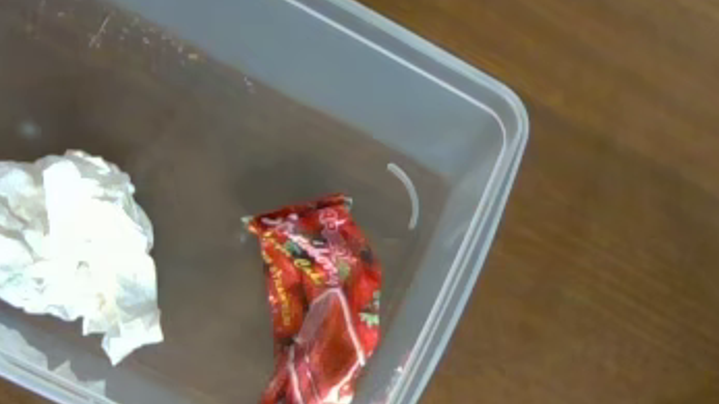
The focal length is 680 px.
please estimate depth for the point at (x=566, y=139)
390 millimetres.
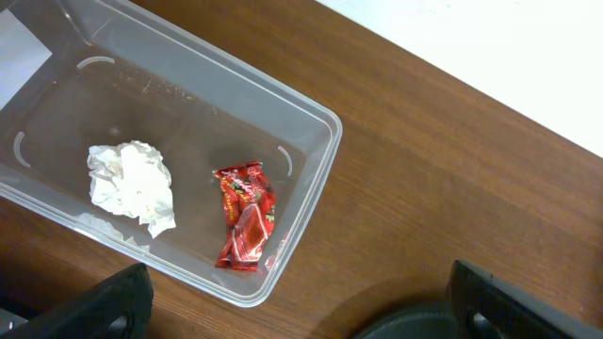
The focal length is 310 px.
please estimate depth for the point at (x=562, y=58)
373 millimetres.
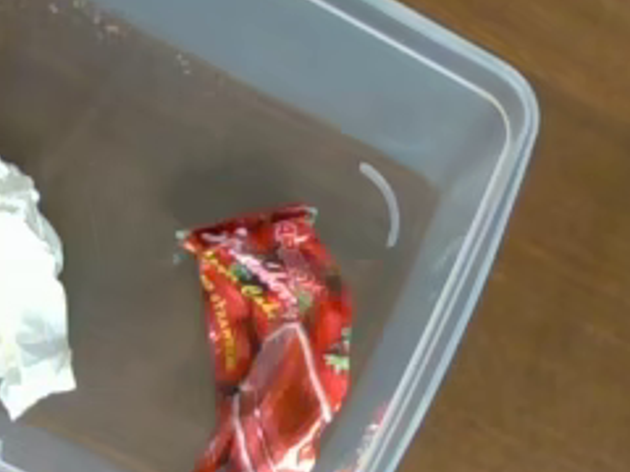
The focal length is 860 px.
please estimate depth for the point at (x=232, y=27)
346 millimetres.
